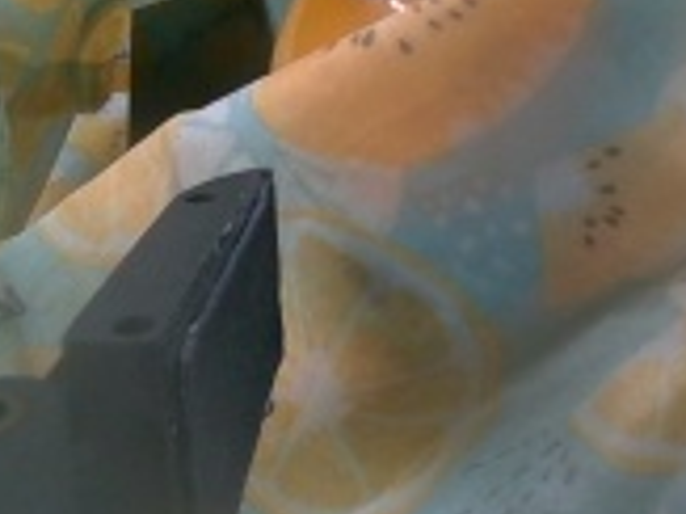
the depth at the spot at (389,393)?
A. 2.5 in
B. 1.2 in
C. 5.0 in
C
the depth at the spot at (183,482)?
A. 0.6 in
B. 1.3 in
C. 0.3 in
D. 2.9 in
D
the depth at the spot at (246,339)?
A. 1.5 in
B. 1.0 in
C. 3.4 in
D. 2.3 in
C
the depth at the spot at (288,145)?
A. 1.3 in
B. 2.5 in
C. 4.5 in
C
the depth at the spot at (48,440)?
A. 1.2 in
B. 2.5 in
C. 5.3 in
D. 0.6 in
B
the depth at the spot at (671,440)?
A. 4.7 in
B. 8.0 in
A
